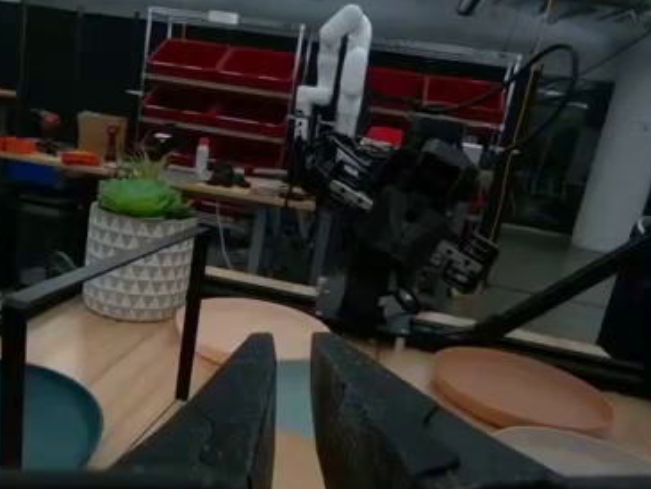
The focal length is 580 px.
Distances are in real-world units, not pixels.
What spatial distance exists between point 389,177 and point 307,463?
32.1cm

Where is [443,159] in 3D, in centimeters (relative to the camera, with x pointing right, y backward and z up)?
(11.4, -59.7, 8.3)

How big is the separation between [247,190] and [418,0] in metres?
2.41

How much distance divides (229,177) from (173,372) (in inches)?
114.15

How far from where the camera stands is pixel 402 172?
24.72 inches

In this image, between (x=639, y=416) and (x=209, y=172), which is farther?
(x=209, y=172)

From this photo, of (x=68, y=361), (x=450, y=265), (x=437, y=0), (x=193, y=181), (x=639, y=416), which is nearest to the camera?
(x=68, y=361)

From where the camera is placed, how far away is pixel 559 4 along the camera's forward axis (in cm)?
462.0

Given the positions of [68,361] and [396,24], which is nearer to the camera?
[68,361]

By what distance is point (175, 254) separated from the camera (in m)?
0.66

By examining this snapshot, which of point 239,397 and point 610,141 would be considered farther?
point 610,141

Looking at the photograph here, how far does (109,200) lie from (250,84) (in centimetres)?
354.8

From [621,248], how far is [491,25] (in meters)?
4.36

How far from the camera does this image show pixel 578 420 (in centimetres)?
59.9

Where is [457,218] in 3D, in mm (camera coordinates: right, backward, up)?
(131, -610, 26)

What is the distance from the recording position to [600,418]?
61.1 centimetres

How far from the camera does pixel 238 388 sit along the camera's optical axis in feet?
0.26

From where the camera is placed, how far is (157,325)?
65.7 centimetres

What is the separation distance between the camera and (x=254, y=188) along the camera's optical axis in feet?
10.64

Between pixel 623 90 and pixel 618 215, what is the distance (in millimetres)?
928

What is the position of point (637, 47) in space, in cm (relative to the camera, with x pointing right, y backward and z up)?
(225.4, -458.2, 143.5)

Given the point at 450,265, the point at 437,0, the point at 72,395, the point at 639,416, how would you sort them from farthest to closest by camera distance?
the point at 437,0 → the point at 639,416 → the point at 450,265 → the point at 72,395

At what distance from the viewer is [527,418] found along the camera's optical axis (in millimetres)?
577
